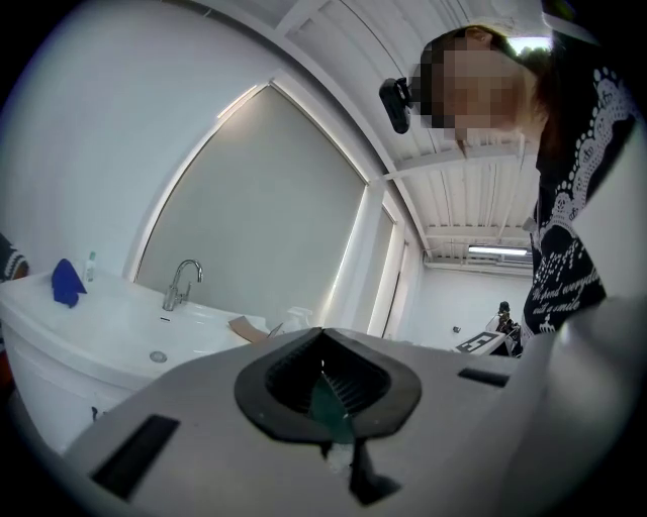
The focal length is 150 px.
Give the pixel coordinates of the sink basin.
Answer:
(121, 323)

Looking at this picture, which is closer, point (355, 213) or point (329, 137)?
point (329, 137)

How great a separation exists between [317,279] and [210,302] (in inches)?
35.23

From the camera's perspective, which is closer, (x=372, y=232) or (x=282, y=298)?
(x=282, y=298)

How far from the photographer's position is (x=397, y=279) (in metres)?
2.94

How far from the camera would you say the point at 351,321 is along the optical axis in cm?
155.7

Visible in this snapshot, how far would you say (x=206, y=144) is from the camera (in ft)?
2.27

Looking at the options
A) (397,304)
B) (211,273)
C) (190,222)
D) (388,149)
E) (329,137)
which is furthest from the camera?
(397,304)

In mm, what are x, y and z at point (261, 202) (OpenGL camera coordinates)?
(-408, 376, -987)

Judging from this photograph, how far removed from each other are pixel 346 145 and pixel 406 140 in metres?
0.75

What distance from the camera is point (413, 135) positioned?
4.237 ft

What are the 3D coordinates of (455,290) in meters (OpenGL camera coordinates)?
(3.413, -0.854, -3.081)

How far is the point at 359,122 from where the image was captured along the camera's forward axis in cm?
121.9

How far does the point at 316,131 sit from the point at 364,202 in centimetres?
97.5

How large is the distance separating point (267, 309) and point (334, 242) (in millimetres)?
880

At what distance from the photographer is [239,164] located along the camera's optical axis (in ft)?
2.79

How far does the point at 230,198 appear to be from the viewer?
33.38 inches

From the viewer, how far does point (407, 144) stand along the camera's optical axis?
4.704ft
